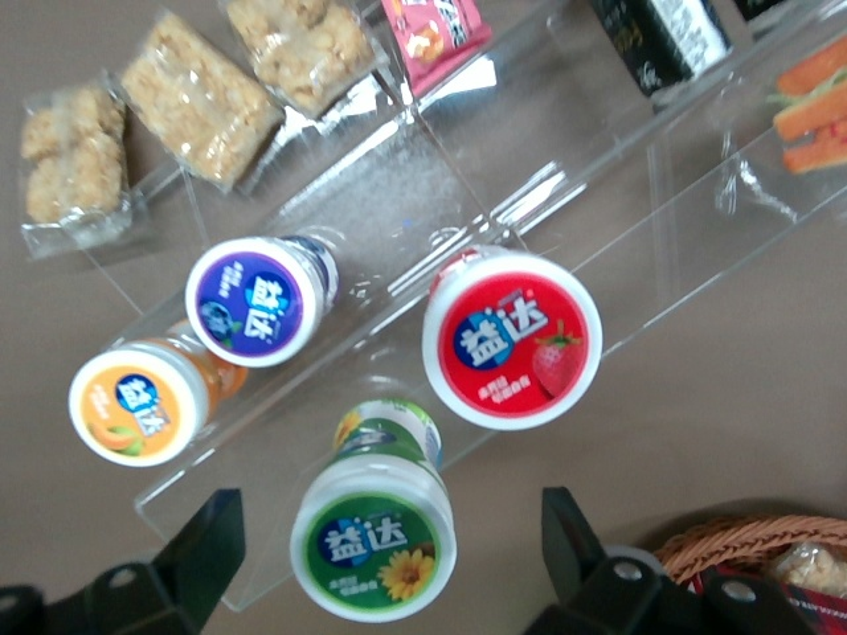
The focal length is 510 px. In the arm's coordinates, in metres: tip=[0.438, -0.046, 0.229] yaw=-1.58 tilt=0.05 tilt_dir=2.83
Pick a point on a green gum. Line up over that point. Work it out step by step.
Green gum: pixel (375, 535)
Where the gripper would land: (400, 472)
Gap right in the image ≈ -0.008 m
Gap up in the image ≈ -0.019 m
Image right, in the arm's axes = (cos(yaw), sin(yaw)) = (cos(-1.58), sin(-1.58)) = (-0.009, -1.000)
Image up, in the arm's axes = (-sin(yaw), cos(yaw)) = (1.000, -0.009)
Move = gap right × image right + gap up × image up = -0.008 × (-0.009, -1.000) + (-0.019) × (1.000, -0.009) = (-0.019, 0.008) m
Target = tip + move = (0.438, -0.046) + (-0.019, 0.008) = (0.419, -0.038) m
Length of the move = √((-0.019)² + 0.008²) = 0.021 m
Lined up already (within 0.02 m)? 0.021 ≥ 0.02, so no
